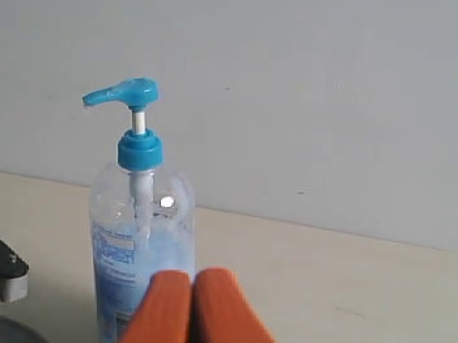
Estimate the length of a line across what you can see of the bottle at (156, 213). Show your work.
True size ≈ 8.4 cm
Edge pixels: (91, 219), (194, 211)
Size in the image = √((194 - 91)² + (219 - 211)²) = 103 px
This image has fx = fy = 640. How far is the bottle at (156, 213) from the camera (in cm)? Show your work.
Distance = focal length · true size / size in the image = 640 · 8.4 / 103 = 52.2 cm
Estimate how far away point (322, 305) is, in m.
0.655
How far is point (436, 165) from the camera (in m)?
0.696
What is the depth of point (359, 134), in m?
0.712
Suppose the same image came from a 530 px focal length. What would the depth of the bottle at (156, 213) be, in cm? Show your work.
Distance = focal length · true size / size in the image = 530 · 8.4 / 103 = 43.2 cm
